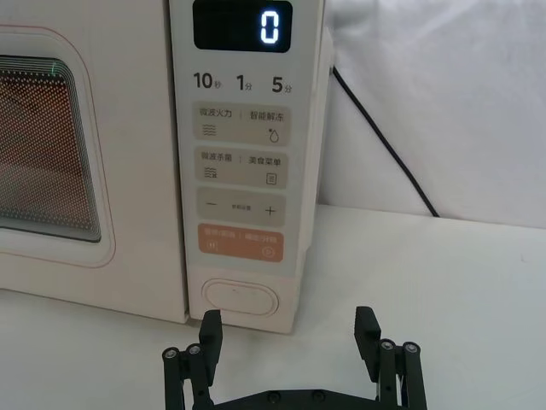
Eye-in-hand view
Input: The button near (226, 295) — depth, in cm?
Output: Roughly 24.3 cm
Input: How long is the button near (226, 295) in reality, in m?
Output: Roughly 0.056 m
